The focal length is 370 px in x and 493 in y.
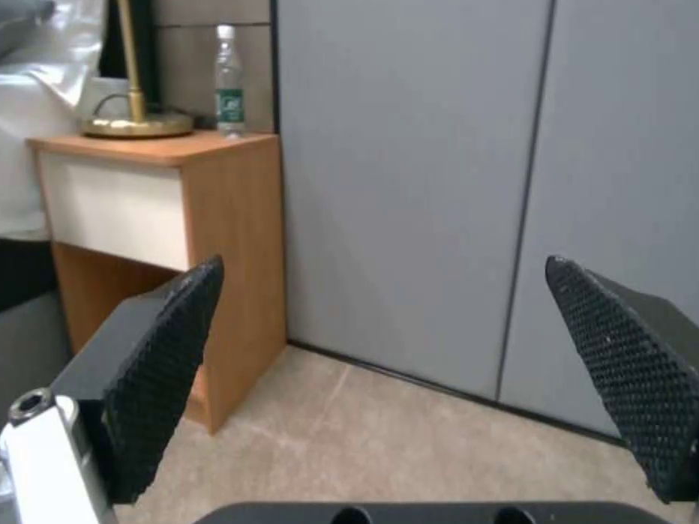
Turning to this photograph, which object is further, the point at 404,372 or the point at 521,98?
the point at 404,372

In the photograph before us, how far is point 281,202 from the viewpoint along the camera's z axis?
0.911 meters

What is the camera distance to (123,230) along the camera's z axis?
66.9 centimetres

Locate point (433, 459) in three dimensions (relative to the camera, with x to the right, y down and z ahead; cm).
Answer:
(16.8, 29.7, 73.3)

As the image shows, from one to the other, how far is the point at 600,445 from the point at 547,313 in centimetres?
24.8

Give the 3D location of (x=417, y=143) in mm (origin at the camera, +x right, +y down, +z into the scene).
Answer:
(141, -185, 765)

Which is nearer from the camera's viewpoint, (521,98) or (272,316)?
(521,98)

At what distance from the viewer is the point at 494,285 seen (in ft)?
2.596

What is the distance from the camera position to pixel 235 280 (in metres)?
0.767

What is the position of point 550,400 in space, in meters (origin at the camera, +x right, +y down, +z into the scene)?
(0.451, 0.235, 0.819)

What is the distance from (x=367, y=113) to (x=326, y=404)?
0.501 meters

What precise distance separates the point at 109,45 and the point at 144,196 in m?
0.484

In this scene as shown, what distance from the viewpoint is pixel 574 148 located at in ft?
2.158

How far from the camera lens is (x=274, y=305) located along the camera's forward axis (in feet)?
3.110

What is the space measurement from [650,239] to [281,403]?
2.551 ft

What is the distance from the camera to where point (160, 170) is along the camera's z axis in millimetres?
595

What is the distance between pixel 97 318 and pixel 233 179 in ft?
1.634

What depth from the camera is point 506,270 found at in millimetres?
773

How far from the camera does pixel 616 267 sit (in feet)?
2.257

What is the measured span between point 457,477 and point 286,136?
0.666 metres
